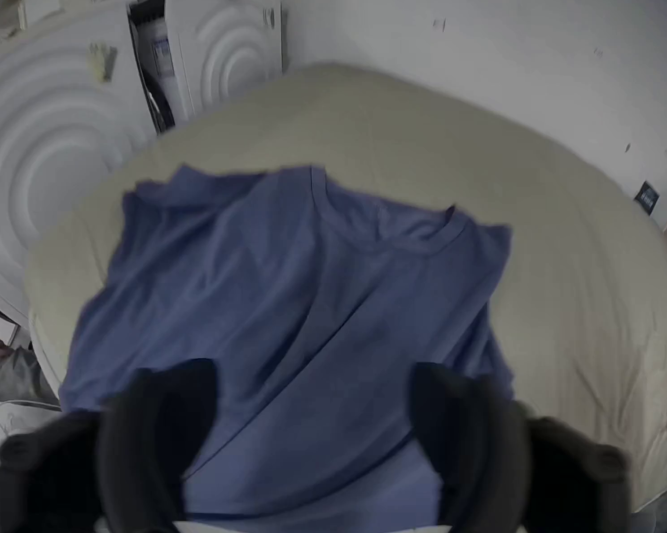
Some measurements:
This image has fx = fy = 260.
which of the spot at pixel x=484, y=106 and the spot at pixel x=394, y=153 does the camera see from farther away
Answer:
the spot at pixel x=484, y=106
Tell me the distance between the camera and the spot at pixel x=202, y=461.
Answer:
12.2 centimetres
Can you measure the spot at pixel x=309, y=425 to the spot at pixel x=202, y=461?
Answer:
7.9 centimetres
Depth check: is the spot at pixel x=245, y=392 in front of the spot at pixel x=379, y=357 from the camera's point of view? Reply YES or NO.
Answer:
YES
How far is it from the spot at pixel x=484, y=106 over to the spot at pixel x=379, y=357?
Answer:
106.3 centimetres
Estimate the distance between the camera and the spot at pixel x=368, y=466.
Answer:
13.4 centimetres
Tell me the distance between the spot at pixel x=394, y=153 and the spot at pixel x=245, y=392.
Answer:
35.7 centimetres
